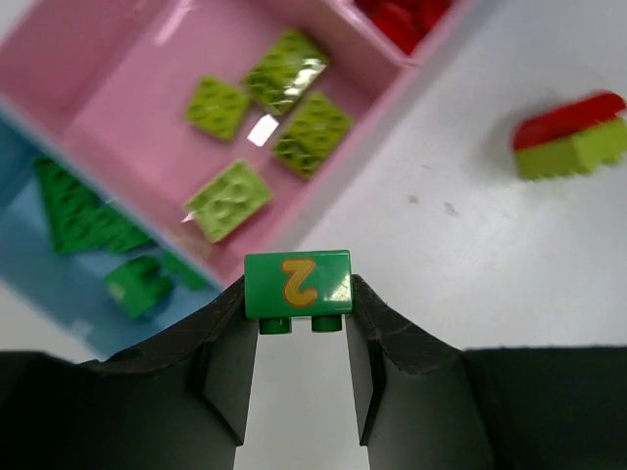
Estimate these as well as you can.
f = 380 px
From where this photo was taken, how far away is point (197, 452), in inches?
~3.0 in.
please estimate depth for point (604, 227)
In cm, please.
~27.9 cm.
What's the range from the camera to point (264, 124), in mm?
~260 mm.
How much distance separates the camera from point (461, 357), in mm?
~39 mm.
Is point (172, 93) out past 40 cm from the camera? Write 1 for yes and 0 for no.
0
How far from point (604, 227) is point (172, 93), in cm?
~32.3 cm.
